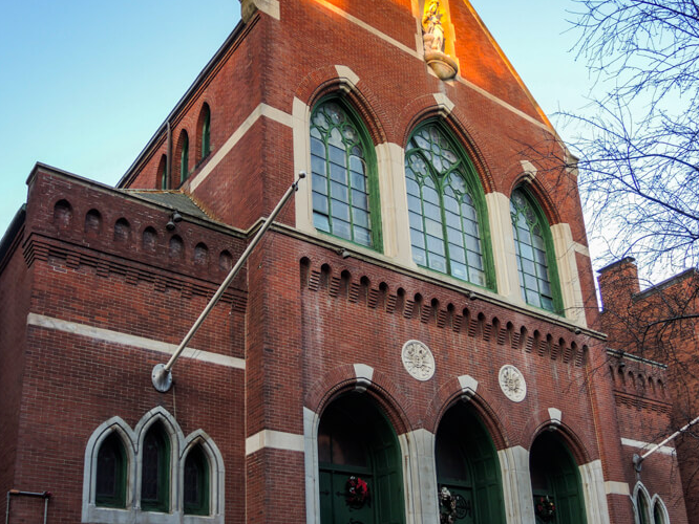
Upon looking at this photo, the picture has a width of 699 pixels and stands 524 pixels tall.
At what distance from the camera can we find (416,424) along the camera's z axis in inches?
652

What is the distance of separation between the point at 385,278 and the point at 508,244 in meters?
4.63

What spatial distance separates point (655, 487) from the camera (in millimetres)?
21897

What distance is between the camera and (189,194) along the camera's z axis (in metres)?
19.9

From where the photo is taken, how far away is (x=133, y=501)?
13168mm

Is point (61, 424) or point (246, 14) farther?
point (246, 14)

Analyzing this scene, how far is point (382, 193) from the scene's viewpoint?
18.6 metres

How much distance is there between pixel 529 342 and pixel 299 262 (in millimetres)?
6260

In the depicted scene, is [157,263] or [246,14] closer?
[157,263]

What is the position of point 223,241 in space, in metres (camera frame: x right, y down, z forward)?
(-2.24, -0.36, 15.97)

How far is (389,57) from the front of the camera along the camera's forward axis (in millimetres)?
20120

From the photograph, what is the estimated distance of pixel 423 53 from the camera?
21119 mm

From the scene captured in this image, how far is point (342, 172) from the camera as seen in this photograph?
723 inches

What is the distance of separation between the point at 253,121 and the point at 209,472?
22.0 feet

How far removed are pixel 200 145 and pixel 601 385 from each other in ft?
35.1

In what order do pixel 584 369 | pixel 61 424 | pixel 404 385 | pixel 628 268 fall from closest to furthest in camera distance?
pixel 628 268, pixel 61 424, pixel 404 385, pixel 584 369

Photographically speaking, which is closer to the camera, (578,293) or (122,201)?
(122,201)

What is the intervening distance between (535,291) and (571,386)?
97.3 inches

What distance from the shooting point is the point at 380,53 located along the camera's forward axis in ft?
65.3

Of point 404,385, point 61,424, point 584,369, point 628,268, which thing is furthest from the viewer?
point 584,369

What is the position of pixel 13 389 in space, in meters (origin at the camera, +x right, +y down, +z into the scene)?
(-5.02, 1.90, 13.42)

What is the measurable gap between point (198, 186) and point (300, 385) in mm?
6227

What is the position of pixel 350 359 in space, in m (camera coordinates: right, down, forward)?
(0.01, 1.75, 16.08)
